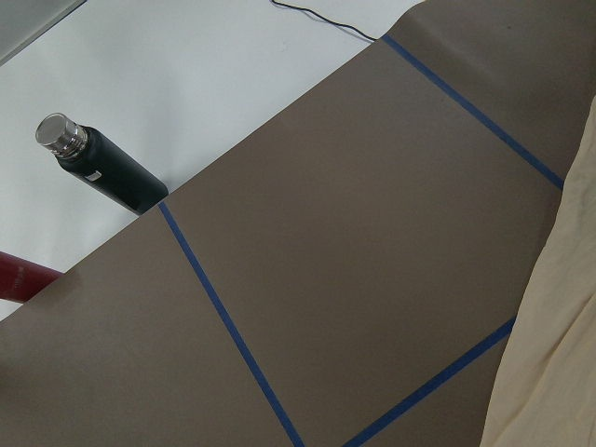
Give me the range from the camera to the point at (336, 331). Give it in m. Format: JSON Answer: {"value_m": 0.493}
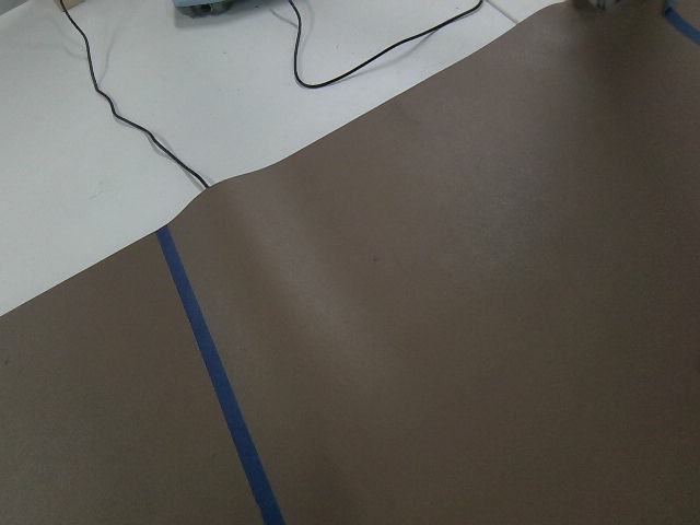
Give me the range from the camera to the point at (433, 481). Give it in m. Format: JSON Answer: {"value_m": 0.257}
